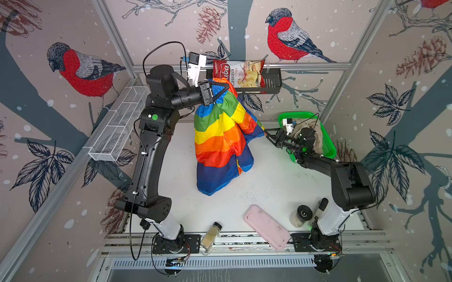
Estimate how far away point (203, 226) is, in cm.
80.0
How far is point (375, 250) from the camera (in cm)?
73.3
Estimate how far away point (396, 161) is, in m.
0.71
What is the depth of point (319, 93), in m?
1.12
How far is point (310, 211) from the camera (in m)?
0.72
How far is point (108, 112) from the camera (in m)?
0.78
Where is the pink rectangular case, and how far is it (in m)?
(278, 238), 0.735 m
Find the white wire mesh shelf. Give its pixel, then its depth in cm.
(108, 146), 71.2 cm
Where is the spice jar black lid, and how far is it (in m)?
(207, 241), 0.723 m
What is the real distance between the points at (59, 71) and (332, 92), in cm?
134.5
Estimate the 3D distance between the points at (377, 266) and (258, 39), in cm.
116.4
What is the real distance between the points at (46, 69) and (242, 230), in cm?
94.9
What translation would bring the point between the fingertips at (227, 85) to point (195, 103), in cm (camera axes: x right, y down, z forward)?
-9.5, 6.5, -4.3
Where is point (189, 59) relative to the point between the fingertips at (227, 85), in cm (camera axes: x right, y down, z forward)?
-10.4, -5.4, -7.2
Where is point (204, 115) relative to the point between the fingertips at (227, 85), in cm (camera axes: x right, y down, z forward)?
-8.3, 8.6, 6.9
